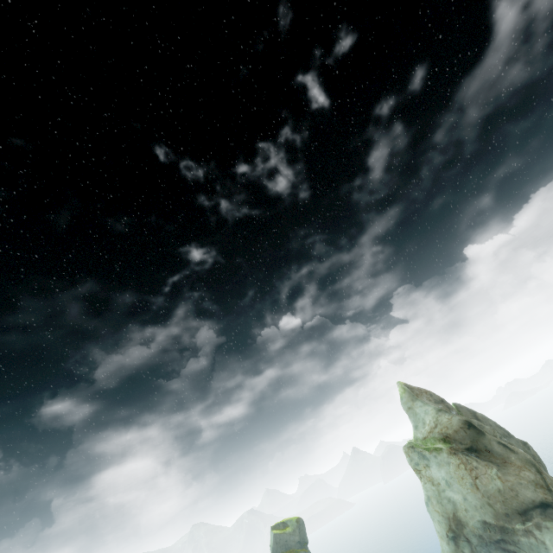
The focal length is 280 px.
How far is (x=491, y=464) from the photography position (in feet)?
96.3

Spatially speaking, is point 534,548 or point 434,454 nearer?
point 534,548

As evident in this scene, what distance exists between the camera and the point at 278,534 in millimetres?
52594

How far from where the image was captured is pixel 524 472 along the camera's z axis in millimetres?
28109

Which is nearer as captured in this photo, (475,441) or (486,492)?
(486,492)

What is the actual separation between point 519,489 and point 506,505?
1993 millimetres

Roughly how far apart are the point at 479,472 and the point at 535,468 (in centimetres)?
520

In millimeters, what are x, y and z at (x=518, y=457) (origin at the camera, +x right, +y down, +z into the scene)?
(25685, 19252, 29406)

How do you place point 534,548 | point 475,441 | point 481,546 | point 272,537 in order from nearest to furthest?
point 534,548
point 481,546
point 475,441
point 272,537

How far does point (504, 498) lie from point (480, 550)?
561 centimetres

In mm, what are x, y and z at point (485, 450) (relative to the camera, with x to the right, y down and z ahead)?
(23431, 19550, 31047)

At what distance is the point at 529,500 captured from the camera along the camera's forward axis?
26625 millimetres

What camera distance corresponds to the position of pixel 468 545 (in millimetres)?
27875

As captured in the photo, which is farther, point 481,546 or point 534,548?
point 481,546

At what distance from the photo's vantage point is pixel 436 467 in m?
31.8

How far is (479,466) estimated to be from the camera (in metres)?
29.6

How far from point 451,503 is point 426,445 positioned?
5.48m

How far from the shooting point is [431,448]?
32.9 metres

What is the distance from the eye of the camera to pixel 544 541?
2473 centimetres

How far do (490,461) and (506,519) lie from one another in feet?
15.6

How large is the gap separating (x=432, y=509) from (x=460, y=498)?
11.1 feet

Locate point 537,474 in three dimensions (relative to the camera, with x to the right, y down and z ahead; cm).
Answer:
(2637, 2007, 2798)

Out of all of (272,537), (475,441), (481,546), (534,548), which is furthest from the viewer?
(272,537)
